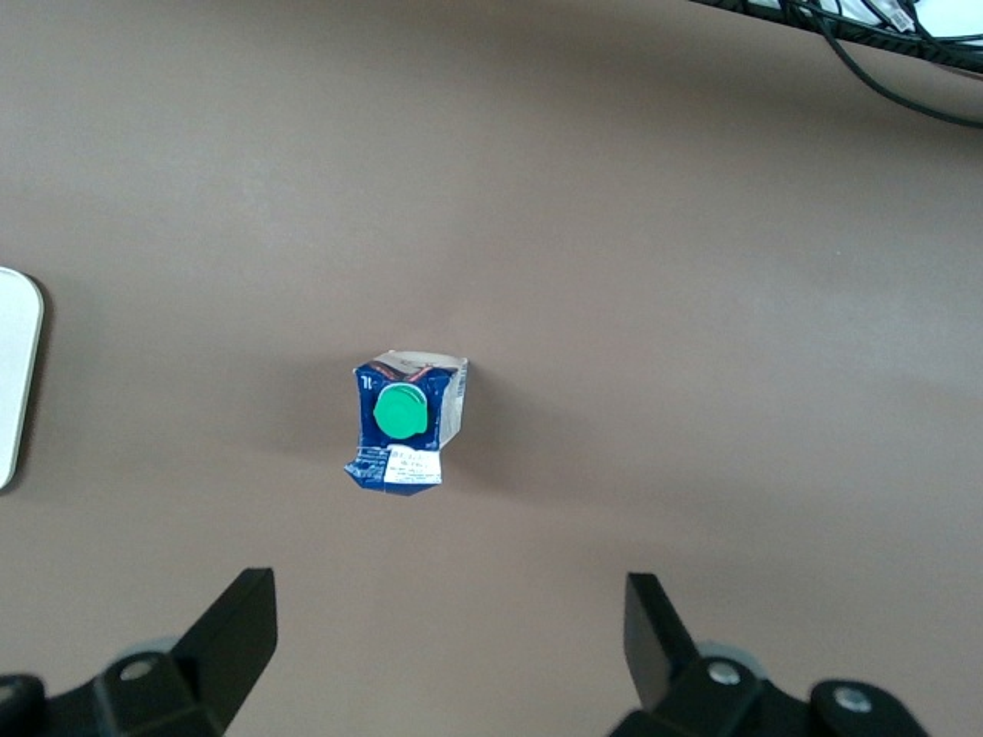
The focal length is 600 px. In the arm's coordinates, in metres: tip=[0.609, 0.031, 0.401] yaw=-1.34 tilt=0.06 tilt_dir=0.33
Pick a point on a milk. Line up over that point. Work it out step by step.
Milk: pixel (403, 426)
Going straight down, the gripper lands at: (482, 410)
Offset right in the picture ≈ -0.045 m
Offset up in the picture ≈ 0.016 m, after correcting for the viewing angle (in raw pixels, the point is below the landing spot)
Picture right, in the arm's axes = (cos(yaw), sin(yaw)) = (cos(-1.34), sin(-1.34)) = (0.229, -0.973)
Picture up, in the arm's axes = (-sin(yaw), cos(yaw)) = (0.973, 0.229)
Move = offset right · picture right + offset up · picture up = -0.045 · (0.229, -0.973) + 0.016 · (0.973, 0.229) = (0.005, 0.047) m
Goal = tip + move = (0.609, 0.031) + (0.005, 0.047) = (0.614, 0.078) m
Distance to move = √(0.005² + 0.047²) = 0.047 m
Lined up before moving (within 0.02 m)? 0.047 ≥ 0.02, so no
